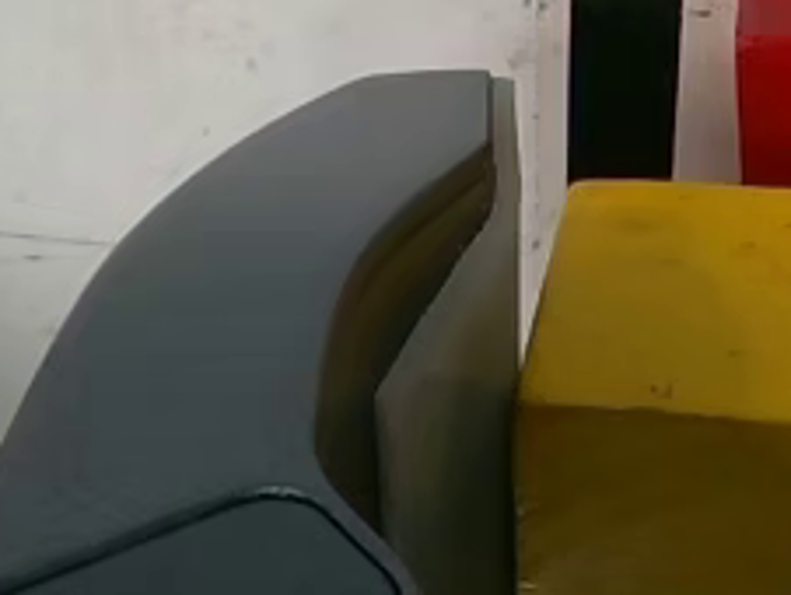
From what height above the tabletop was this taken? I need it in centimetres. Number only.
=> 21.3
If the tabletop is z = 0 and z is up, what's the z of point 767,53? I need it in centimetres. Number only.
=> 3.8
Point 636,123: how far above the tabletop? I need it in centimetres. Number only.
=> 0.0
